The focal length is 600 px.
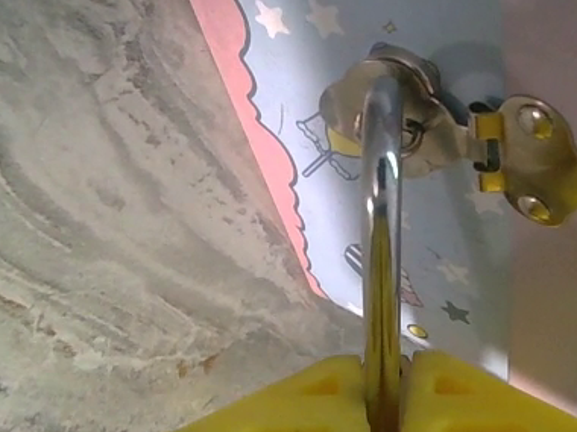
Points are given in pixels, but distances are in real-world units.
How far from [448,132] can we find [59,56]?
0.058 m

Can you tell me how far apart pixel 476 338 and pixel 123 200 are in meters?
0.074

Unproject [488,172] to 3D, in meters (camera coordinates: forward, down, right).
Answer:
(0.077, -0.006, 0.027)

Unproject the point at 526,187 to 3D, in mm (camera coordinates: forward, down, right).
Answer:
(76, -4, 32)

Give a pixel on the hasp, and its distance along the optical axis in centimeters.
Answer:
(532, 159), 7.2 centimeters

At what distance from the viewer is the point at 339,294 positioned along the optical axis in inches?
6.00

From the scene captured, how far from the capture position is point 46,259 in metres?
0.102

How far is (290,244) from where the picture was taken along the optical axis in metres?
0.150

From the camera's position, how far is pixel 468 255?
3.90 inches

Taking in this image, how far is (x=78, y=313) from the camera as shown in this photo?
0.110 meters

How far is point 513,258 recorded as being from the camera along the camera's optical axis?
0.298 feet

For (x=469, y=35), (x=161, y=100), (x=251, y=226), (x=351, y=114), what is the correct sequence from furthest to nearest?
(x=251, y=226)
(x=161, y=100)
(x=351, y=114)
(x=469, y=35)

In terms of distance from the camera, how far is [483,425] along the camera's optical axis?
0.230 ft

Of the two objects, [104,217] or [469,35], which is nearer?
[469,35]

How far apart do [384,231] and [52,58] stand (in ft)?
0.180

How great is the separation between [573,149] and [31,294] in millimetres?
85

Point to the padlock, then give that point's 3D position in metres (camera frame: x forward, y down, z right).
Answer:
(383, 243), at (0.074, 0.003, 0.012)

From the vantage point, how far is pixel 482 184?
0.080 metres
